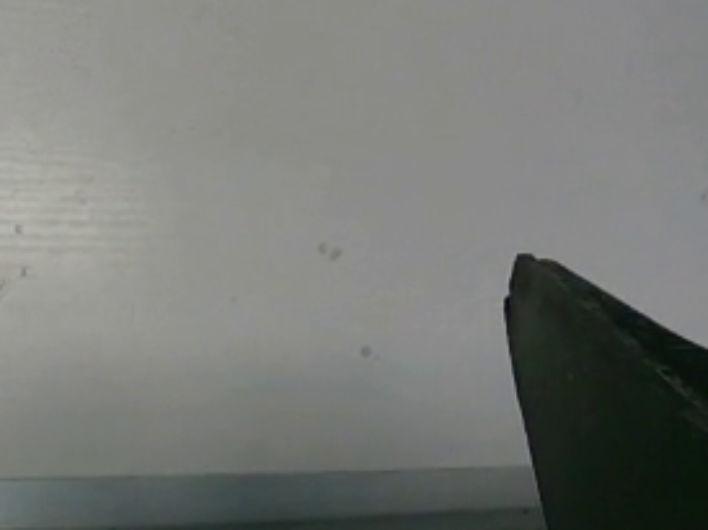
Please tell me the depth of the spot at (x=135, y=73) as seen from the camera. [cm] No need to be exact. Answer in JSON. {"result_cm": 38}
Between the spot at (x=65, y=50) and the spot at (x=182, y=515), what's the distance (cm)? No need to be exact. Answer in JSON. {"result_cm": 18}
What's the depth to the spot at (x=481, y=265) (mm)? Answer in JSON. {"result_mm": 412}
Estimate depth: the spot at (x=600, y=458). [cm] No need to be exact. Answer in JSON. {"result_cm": 11}
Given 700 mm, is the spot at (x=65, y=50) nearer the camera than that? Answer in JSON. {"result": true}
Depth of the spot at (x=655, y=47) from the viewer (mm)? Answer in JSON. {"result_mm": 435}
